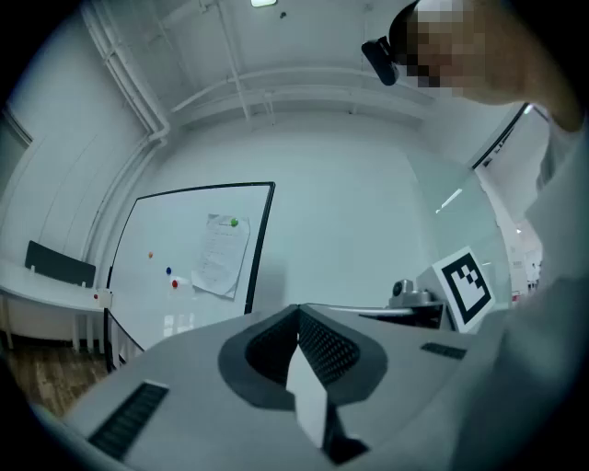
1. If you measured from the camera, how much farther would the surface at (x=312, y=158) be than the red magnet located at (x=175, y=284)?
68.0 centimetres
2. Tell me: the surface at (x=422, y=251) or the surface at (x=233, y=144), which is nearer the camera?
The surface at (x=422, y=251)
3. Is distance camera to the surface at (x=270, y=281) smaller than 200 centimetres?
Yes
4. Give an estimate of the distance between the red magnet located at (x=175, y=284) and the surface at (x=171, y=237).
23.4 centimetres
5. What is the distance between the camera and the surface at (x=310, y=253)?
85.8 centimetres
6. Which is closest to the camera between the surface at (x=318, y=121) and the surface at (x=171, y=237)?
The surface at (x=171, y=237)
7. Say how far the surface at (x=270, y=281) is from the surface at (x=233, y=144).
151.4 centimetres
